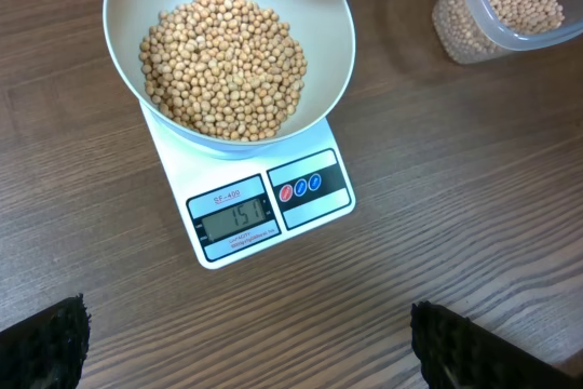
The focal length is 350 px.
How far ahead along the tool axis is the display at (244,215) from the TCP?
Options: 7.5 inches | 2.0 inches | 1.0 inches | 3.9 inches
7.5 inches
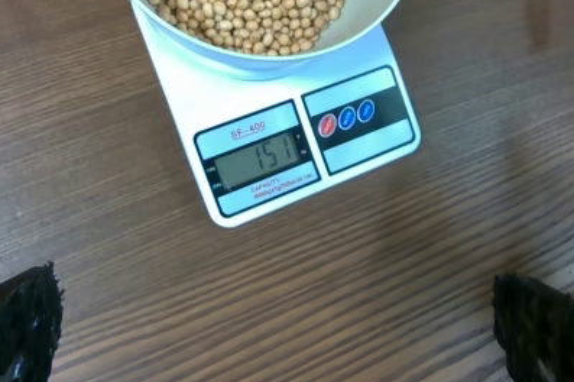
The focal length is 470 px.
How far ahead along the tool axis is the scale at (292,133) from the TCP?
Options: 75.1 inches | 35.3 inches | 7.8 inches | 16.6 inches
7.8 inches
